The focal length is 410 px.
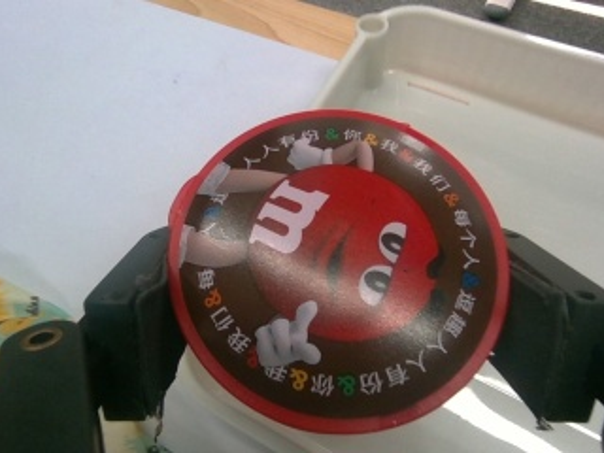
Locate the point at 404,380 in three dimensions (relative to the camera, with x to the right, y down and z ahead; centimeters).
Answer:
(1.8, 2.7, 7.2)

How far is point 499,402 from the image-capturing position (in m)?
0.16

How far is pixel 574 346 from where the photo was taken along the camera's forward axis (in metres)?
0.07

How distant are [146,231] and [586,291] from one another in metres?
0.19

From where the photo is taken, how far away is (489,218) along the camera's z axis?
8.1 cm

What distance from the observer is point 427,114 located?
22.1cm

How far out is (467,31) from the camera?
201 mm

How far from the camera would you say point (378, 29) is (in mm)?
207

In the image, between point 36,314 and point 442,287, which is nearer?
point 442,287

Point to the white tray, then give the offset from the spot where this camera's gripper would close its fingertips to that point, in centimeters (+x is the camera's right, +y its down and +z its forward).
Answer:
(499, 76), offset (9.5, -8.3, 9.9)

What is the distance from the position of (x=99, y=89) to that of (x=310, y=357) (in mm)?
244

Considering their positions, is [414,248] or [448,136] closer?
[414,248]

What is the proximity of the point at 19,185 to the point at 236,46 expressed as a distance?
0.498 ft

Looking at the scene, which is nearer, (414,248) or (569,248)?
(414,248)

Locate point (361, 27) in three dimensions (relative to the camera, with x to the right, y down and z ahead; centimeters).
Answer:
(3.0, -10.0, 20.5)

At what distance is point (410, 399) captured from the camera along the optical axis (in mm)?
71

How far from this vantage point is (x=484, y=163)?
0.679 ft

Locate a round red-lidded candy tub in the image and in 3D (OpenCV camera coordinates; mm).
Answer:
[338, 274], at (7, 9, 79)
